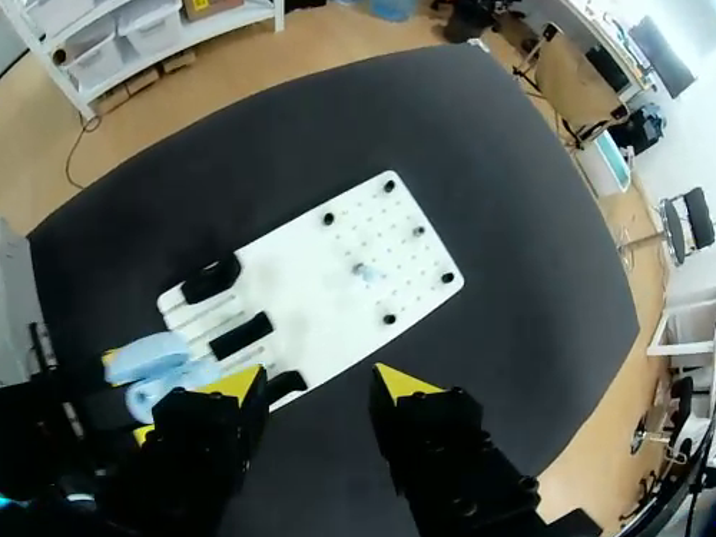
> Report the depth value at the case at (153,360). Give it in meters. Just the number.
0.109
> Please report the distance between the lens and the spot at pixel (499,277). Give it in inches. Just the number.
13.7
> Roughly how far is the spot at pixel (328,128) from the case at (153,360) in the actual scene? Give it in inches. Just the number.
12.7
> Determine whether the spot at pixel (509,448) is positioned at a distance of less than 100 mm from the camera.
no
